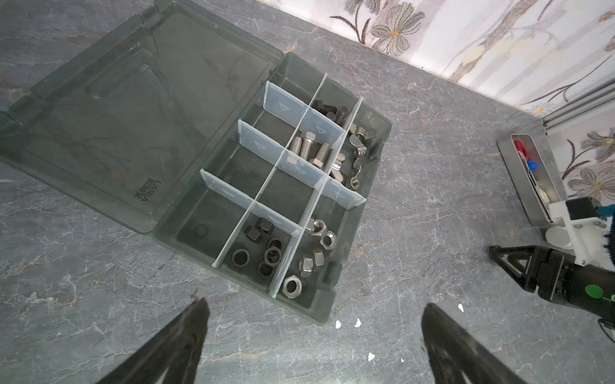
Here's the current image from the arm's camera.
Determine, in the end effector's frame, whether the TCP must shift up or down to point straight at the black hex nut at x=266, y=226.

down

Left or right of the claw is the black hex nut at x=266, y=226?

left

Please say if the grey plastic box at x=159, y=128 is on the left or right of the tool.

left

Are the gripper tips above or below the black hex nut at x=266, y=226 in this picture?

below

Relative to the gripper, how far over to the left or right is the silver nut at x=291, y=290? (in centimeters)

left by 2.7

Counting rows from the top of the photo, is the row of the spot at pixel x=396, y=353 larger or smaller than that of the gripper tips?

larger

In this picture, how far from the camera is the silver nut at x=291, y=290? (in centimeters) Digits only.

27.1

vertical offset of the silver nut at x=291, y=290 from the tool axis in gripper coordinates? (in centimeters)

down by 14.0

